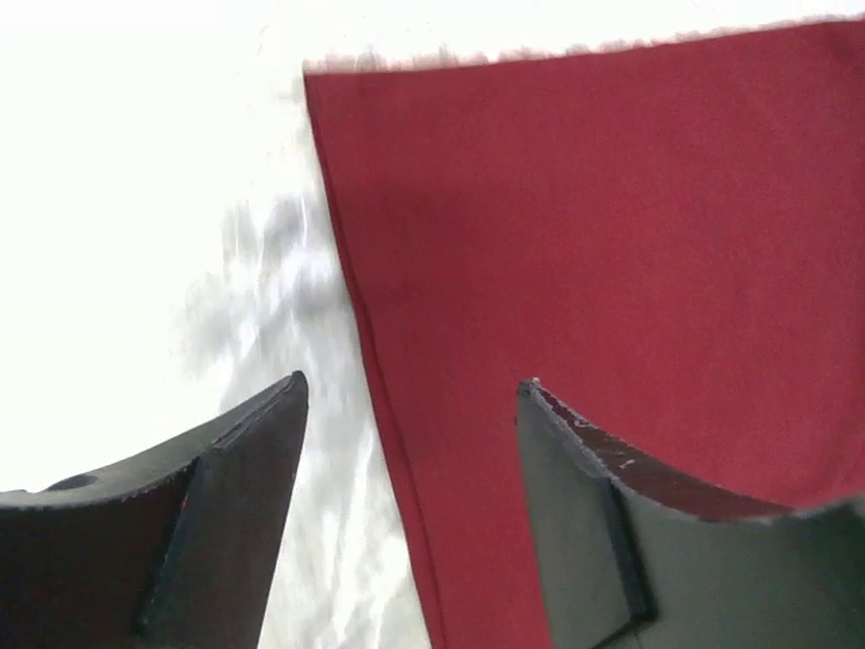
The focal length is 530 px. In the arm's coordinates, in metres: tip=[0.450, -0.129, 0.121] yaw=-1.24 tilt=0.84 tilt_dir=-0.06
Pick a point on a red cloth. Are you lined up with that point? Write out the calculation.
Red cloth: at (629, 229)
Where the gripper would land if lowered straight down: (329, 339)
Error right in the picture ≈ 0.170 m
Error up in the picture ≈ 0.056 m
Picture right, in the arm's axes = (cos(yaw), sin(yaw)) = (cos(-1.24), sin(-1.24)) = (0.325, -0.946)
Picture up, in the arm's axes = (-sin(yaw), cos(yaw)) = (0.946, 0.325)
Move = error right * picture right + error up * picture up = 0.170 * (0.325, -0.946) + 0.056 * (0.946, 0.325) = (0.108, -0.143) m
Goal = tip + move = (0.450, -0.129) + (0.108, -0.143) = (0.558, -0.272) m
Length of the move = sqrt(0.108^2 + (-0.143)^2) = 0.179 m
Lined up (within 0.02 m)? 0.179 >= 0.02, so no
